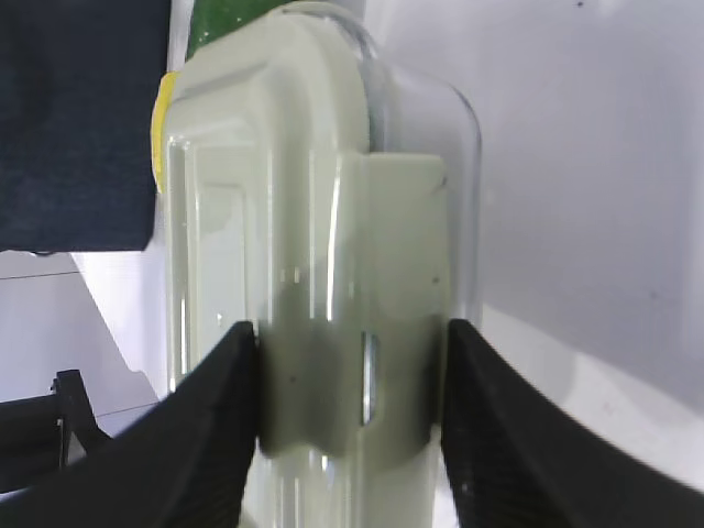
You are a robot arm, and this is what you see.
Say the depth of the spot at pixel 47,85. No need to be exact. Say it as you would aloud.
Two hundred eighty-five millimetres
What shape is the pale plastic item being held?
A long box with rounded corners.
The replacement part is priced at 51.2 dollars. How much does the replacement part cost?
The replacement part costs 51.2 dollars.
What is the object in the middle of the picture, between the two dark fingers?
It is a pale plastic container, like a lunch box.
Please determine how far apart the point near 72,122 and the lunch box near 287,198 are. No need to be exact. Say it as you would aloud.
Two hundred fifty-seven millimetres
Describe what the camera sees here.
A pale, whitish-green plastic container with rounded edges is held between two dark gripper fingers, above a light surface. Bits of green and yellow show behind its top end. A dark, flat-looking area fills the upper left corner.
